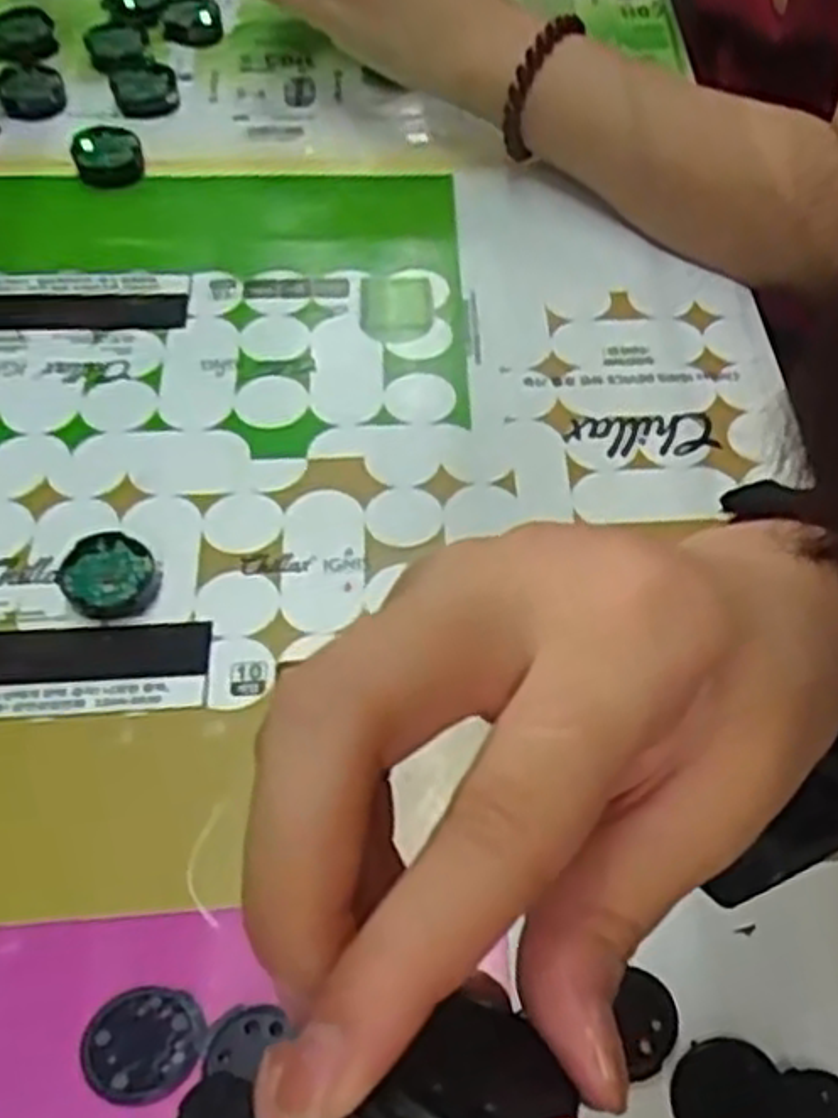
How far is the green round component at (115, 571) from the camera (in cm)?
37.0
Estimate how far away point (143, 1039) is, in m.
0.289
